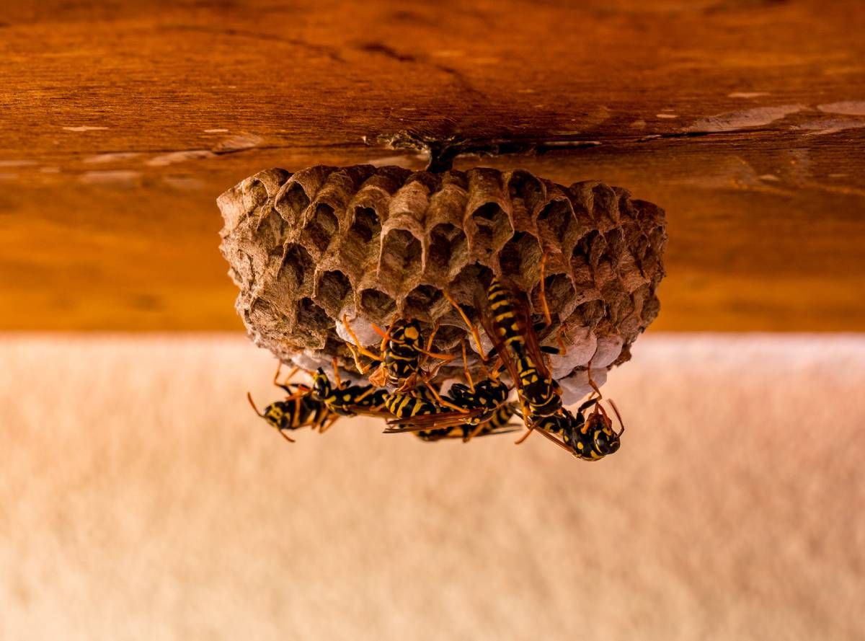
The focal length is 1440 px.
Prompt: From the camera's point of view, is the yellow and black wasp at x=541, y=381 more than 11 inches away? (yes/no)
Response: No

Prompt: Does the wasp at x=319, y=403 lie farther from the camera than the spot at x=546, y=329? (yes/no)
Response: Yes

Prompt: From the camera's viewpoint, is the spot at x=218, y=28 closer in than the hexagonal cell at x=399, y=259? (yes/no)
Response: Yes

Prompt: Tell me how far it is between the nest comb at x=436, y=252 and the yellow and black wasp at x=541, y=381.
Response: About 0.6 inches

Prompt: please estimate depth for the nest comb
Response: About 4.7 inches

Prompt: How far is the spot at x=718, y=26 from where the picture was taken?
Response: About 3.7 inches

Prompt: What's the length of the vector from the hexagonal cell at x=399, y=259 to the wasp at x=319, y=403?
Response: About 1.3 inches

Prompt: Range to the spot at x=245, y=3?
Response: About 3.6 inches

